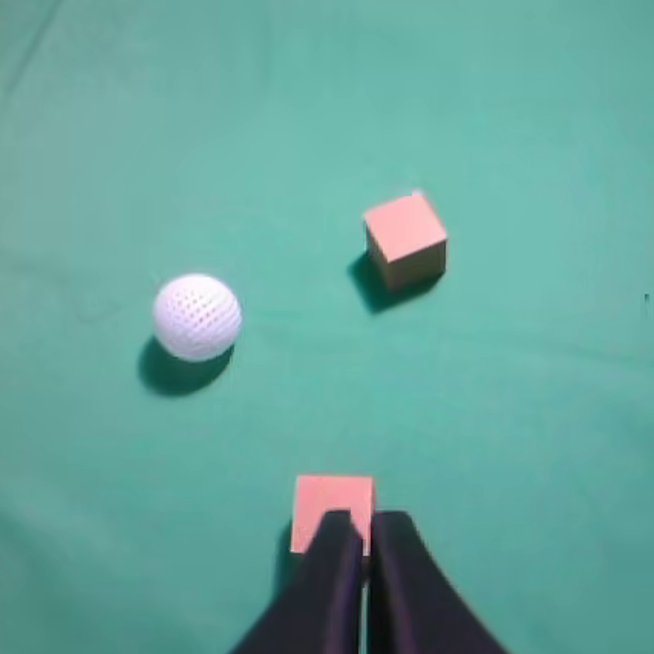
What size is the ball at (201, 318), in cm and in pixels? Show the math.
Actual size ≈ 3.9 cm
Opposite edges: (153, 318), (241, 318)
Size in the image = 241 − 153 = 88 px
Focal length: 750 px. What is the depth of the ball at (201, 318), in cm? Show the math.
Depth = focal length × actual size ÷ size in the image = 750 × 3.9 ÷ 88 = 33.2 cm
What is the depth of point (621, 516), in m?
0.31
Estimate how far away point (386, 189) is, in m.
0.40
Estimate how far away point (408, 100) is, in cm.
42.7
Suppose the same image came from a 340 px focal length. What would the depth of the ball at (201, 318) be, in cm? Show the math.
Depth = focal length × actual size ÷ size in the image = 340 × 3.9 ÷ 88 = 15.1 cm
